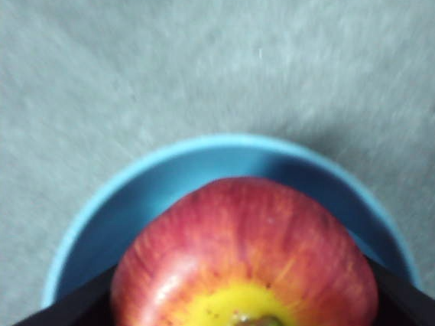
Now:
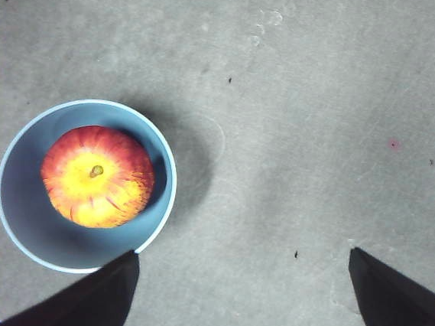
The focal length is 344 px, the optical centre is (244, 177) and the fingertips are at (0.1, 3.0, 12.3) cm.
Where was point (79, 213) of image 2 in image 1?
out of view
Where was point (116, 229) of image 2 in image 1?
out of view
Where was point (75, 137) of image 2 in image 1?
[221, 213]
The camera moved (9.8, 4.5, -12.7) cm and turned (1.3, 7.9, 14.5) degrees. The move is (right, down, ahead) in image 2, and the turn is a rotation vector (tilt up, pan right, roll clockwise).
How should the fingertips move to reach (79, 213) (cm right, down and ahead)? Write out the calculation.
Same point in image 1: out of view, so can't triangulate
Depth ≈ 22.7 cm
Right of the camera = (x − centre x) × depth / focal length = (79 − 244) × 22.7 / 344 = -10.9 cm
Down from the camera = (y − centre y) × depth / focal length = (213 − 177) × 22.7 / 344 = 2.4 cm
Offset = (right, down, depth) − fingertips = (-10.9, 2.4, 22.7) − (0.1, 3.0, 12.3) = (-11.0, -0.6, 10.4) cm
Would closing now pinch that exact spot? no
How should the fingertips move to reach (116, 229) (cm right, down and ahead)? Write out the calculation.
Same point in image 1: out of view, so can't triangulate
Depth ≈ 27.3 cm
Right of the camera = (x − centre x) × depth / focal length = (116 − 244) × 27.3 / 344 = -10.2 cm
Down from the camera = (y − centre y) × depth / focal length = (229 − 177) × 27.3 / 344 = 4.1 cm
Offset = (right, down, depth) − fingertips = (-10.2, 4.1, 27.3) − (0.1, 3.0, 12.3) = (-10.3, 1.1, 15.0) cm
Would closing now pinch that exact spot? no
